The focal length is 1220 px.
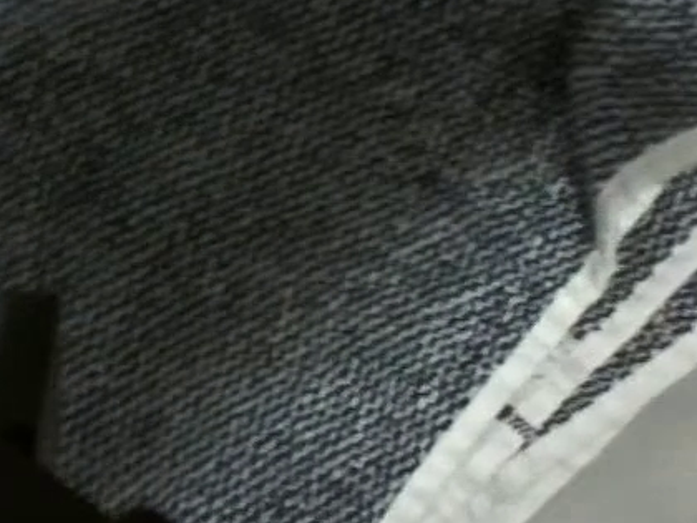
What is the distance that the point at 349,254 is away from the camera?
11.70 inches

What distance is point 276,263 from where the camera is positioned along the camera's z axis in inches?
11.42

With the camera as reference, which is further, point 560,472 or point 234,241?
point 560,472

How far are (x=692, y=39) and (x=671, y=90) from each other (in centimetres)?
1.2

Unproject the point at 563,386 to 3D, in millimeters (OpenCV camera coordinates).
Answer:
(52, 31, 315)

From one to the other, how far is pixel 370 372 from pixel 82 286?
7.4cm

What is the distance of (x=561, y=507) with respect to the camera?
0.348 meters

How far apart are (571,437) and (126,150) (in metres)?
0.137

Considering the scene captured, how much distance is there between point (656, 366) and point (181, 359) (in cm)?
12.3

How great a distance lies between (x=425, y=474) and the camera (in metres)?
0.307

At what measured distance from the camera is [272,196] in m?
0.288

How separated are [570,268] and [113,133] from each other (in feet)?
0.380

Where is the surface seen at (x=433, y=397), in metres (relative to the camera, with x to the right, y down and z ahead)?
(0.020, 0.033, 0.305)

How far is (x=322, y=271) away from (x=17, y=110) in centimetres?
8.2

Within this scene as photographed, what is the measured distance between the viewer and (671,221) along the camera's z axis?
0.314 m

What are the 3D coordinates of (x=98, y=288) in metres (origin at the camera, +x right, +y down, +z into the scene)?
(-0.058, 0.006, 0.277)

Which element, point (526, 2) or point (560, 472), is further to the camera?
point (560, 472)

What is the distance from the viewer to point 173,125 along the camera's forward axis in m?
0.282

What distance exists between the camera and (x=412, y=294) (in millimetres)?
302

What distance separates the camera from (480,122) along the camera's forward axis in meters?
0.296
